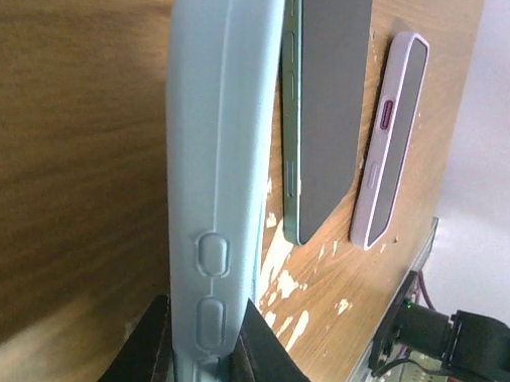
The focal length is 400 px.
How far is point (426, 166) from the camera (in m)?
0.510
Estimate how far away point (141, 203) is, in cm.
10.8
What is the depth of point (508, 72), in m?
0.640
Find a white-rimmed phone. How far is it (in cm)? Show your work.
Pixel: (409, 47)
Edges: (366, 248), (413, 33)
Size in pixels = sqrt((413 - 366)^2 + (248 - 33)^2) = 220 px
Actual size ≈ 14.5 cm
Depth = focal length * actual size / size in pixels = 400 * 14.5 / 220 = 26.4 cm
